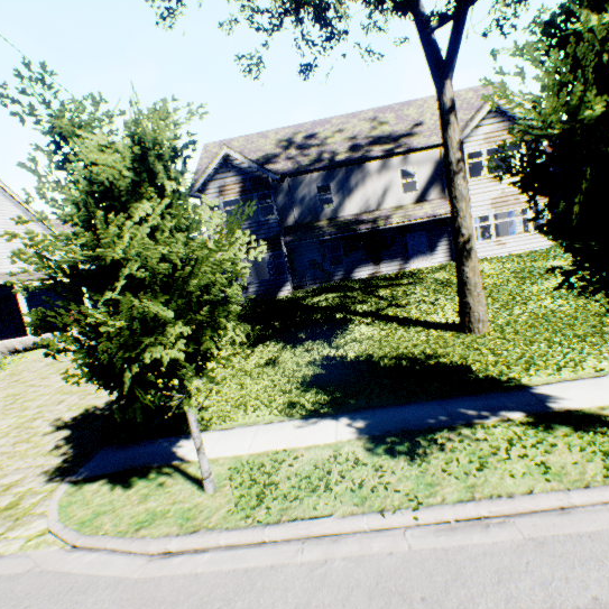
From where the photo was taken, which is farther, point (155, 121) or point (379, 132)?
point (379, 132)

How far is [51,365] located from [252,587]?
16573mm

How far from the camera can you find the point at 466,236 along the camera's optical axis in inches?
409

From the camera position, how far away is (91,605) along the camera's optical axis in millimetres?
4496

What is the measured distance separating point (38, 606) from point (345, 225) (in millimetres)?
19123

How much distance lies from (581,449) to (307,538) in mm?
4187

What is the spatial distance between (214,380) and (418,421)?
407cm

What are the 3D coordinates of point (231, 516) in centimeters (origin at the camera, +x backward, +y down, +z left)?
(-539, 312, 106)

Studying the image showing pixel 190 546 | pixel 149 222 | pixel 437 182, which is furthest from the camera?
pixel 437 182

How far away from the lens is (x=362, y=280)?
2098 cm

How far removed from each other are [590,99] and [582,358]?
6.76 meters

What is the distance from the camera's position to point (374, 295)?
16.6 meters

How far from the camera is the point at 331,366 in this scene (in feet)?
34.8

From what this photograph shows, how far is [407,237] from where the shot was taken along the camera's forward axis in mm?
21456

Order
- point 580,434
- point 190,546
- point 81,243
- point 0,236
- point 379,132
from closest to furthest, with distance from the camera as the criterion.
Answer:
point 0,236 → point 81,243 → point 190,546 → point 580,434 → point 379,132

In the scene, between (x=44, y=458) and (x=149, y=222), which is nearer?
(x=149, y=222)

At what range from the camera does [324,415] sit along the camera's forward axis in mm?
8020

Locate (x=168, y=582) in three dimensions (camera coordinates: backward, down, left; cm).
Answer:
(-461, 347, 168)

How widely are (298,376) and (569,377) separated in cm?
651

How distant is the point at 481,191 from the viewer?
769 inches

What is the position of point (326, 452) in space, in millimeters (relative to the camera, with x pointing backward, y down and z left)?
(-6544, 2674, -420)

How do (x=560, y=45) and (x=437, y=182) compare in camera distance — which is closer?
(x=560, y=45)

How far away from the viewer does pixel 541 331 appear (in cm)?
1002
